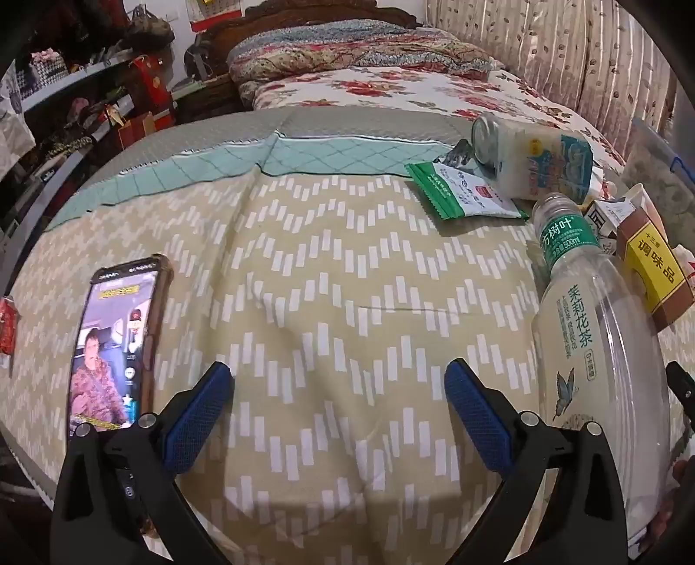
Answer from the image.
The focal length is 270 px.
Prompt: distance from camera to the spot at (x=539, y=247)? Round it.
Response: I'd estimate 16 centimeters.

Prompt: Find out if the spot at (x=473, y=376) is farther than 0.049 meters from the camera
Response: Yes

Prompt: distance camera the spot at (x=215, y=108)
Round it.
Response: The camera is 122 centimeters from the spot at (x=215, y=108).

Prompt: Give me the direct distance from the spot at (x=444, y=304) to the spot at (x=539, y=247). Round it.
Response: About 11 centimeters.

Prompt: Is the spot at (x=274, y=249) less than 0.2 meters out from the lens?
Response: Yes

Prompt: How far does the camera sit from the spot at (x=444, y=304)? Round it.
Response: 14 centimeters.

